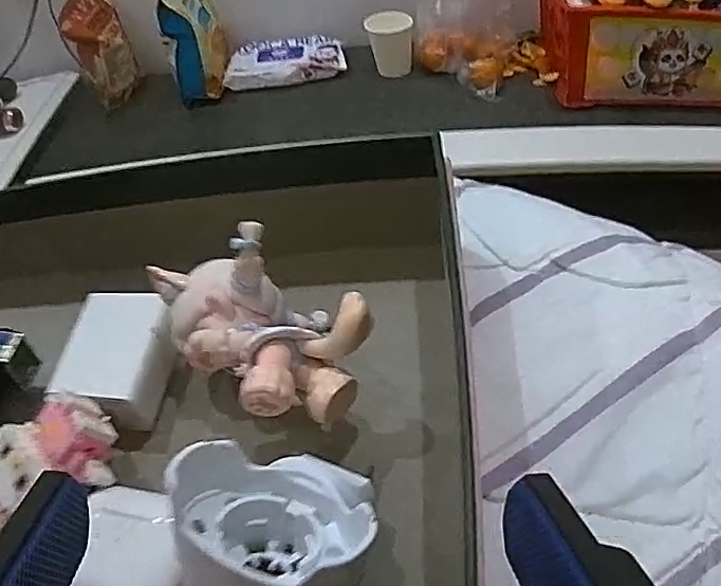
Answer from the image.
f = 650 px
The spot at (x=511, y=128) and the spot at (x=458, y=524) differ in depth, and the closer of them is the spot at (x=458, y=524).
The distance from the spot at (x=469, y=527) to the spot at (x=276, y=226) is 15.8cm.
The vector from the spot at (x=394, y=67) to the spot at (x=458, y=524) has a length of 88.5cm.
